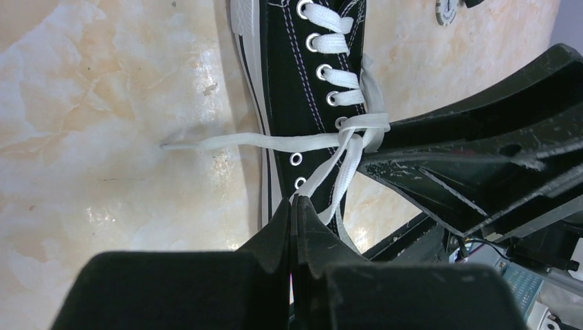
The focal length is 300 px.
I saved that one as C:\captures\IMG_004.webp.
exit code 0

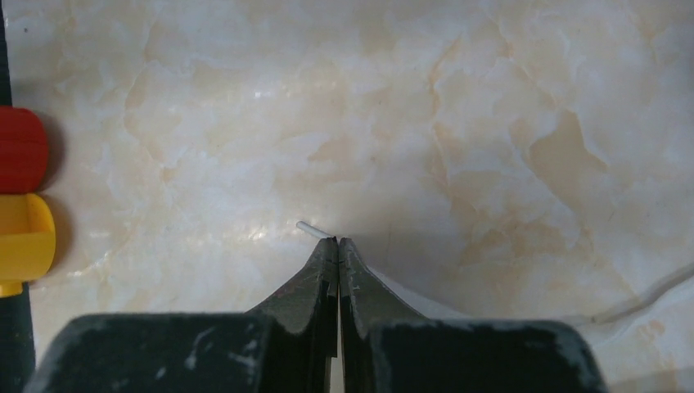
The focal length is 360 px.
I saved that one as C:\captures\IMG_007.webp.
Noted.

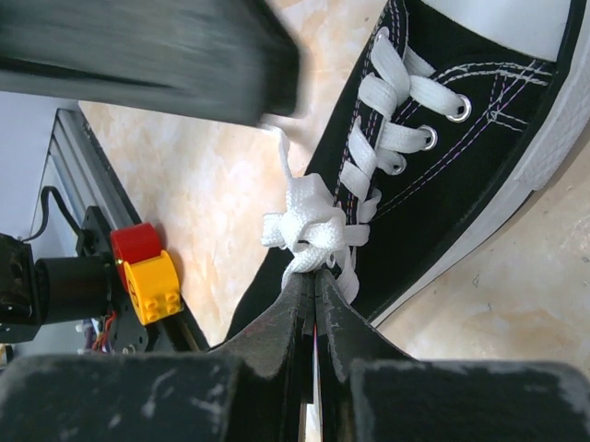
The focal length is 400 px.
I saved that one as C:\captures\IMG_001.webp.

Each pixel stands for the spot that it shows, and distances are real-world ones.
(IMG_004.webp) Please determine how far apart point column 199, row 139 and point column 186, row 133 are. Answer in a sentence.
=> Point column 199, row 139 and point column 186, row 133 are 9 mm apart.
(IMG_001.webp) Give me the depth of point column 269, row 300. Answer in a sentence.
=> The distance from the camera to point column 269, row 300 is 193 mm.
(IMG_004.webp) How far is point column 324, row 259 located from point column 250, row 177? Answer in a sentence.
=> The segment joining point column 324, row 259 and point column 250, row 177 has a length of 136 mm.
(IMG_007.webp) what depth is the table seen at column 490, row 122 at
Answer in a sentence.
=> The camera is separated from the table seen at column 490, row 122 by 153 mm.
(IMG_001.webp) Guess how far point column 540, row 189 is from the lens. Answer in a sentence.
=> Relative to the camera, point column 540, row 189 sits at a depth of 143 mm.
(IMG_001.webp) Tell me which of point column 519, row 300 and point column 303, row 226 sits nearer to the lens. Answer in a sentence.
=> Of point column 519, row 300 and point column 303, row 226, the one in front from the camera's view is point column 303, row 226.
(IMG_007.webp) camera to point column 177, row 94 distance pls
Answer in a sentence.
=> Measured from the camera, point column 177, row 94 is 160 mm away.
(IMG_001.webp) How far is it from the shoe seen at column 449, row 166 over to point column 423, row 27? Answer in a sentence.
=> Measured point to point, the shoe seen at column 449, row 166 and point column 423, row 27 are 50 mm apart.
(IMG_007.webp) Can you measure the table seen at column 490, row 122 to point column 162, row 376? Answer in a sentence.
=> Taking depth into account, the table seen at column 490, row 122 and point column 162, row 376 are 153 mm apart.
